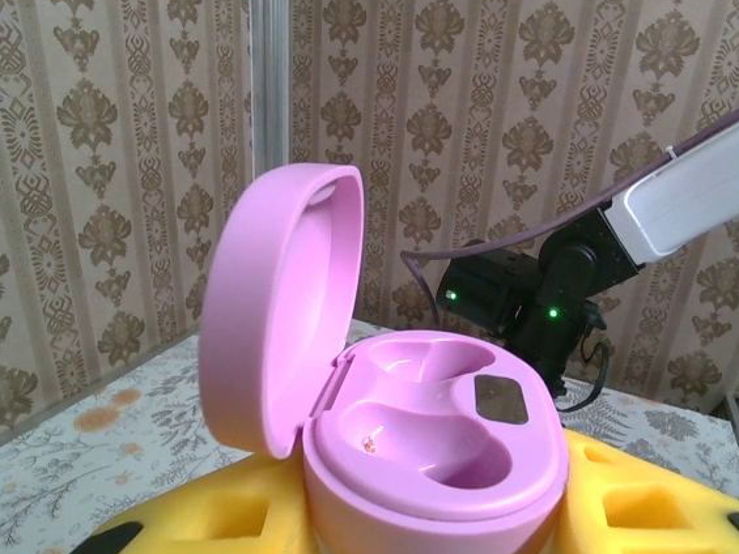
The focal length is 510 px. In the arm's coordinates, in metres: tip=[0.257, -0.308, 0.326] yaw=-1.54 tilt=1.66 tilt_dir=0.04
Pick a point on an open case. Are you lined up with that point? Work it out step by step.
Open case: pixel (433, 444)
Where the gripper would land if lowered vertically: (432, 461)
Error right in the image ≈ 0.000 m
Error up in the image ≈ -0.010 m (as if seen from straight overhead; perspective puts the point's pixel above the landing spot)
Image right, in the arm's axes = (cos(yaw), sin(yaw)) = (cos(-1.54), sin(-1.54)) = (0.031, -1.000)
Image up, in the arm's axes = (-sin(yaw), cos(yaw)) = (1.000, 0.031)
Move = error right × image right + error up × image up = 0.000 × (0.031, -1.000) + (-0.010) × (1.000, 0.031) = (-0.010, 0.000) m
New position = tip + move = (0.257, -0.308) + (-0.010, 0.000) = (0.247, -0.308) m
Length of the move = √((-0.010)² + 0.000²) = 0.010 m
Lined up (within 0.02 m)? 0.010 < 0.02, so yes
